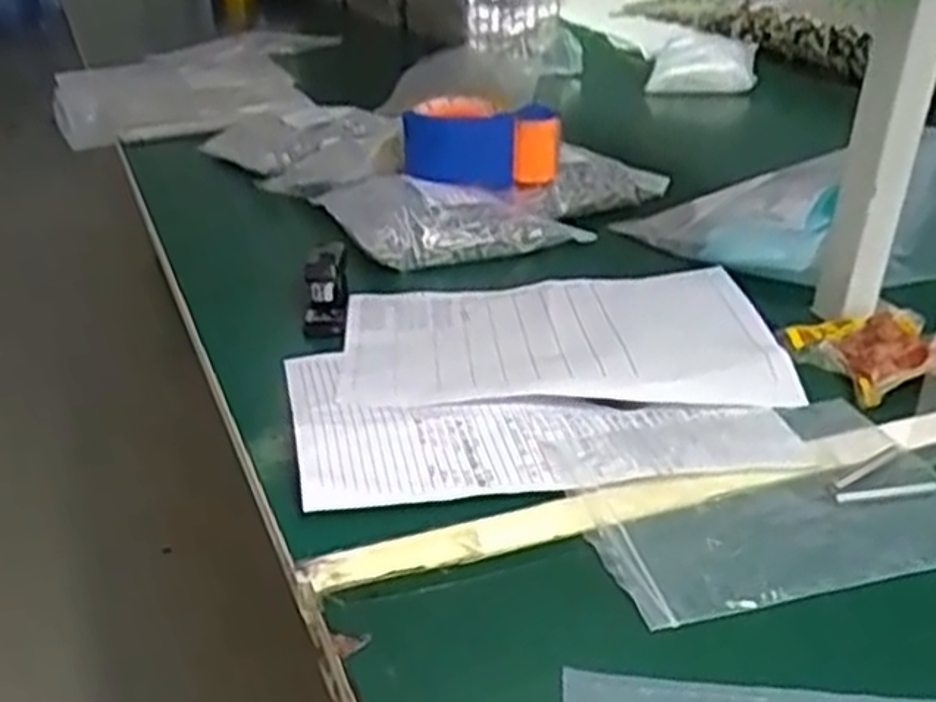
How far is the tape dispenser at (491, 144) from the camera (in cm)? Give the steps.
Edges: (403, 136), (559, 152)
Actual size ≈ 14.2 cm
Size in the image = √((559 − 403)² + (152 − 136)²) = 157 px
Focal length ≈ 1010 px
Distance from the camera = focal length × actual size / size in the image = 1010 × 14.2 / 157 = 91.4 cm
